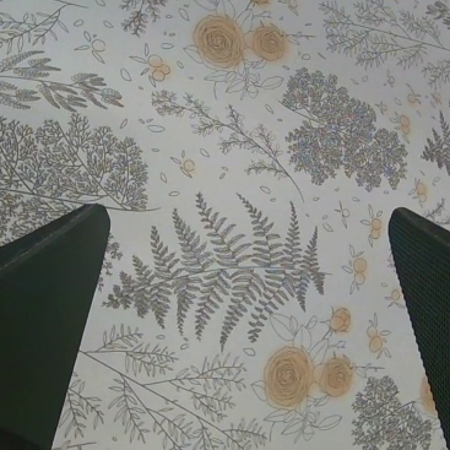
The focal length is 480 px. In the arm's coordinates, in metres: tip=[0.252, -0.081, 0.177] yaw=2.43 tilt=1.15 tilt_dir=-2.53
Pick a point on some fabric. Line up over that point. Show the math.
Fabric: pixel (251, 57)
Where the gripper would land: (114, 238)
Error right in the image ≈ 0.090 m
Error up in the image ≈ 0.133 m
Image right, in the arm's axes = (cos(yaw), sin(yaw)) = (cos(2.43), sin(2.43)) = (-0.757, 0.653)
Image up, in the arm's axes = (-sin(yaw), cos(yaw)) = (-0.653, -0.757)
Move = error right · image right + error up · image up = 0.090 · (-0.757, 0.653) + 0.133 · (-0.653, -0.757) = (-0.155, -0.042) m
Goal = tip + move = (0.252, -0.081) + (-0.155, -0.042) = (0.097, -0.123) m
Distance to move = √((-0.155)² + (-0.042)²) = 0.161 m
Lined up before the move (within 0.02 m)? 0.161 ≥ 0.02, so no
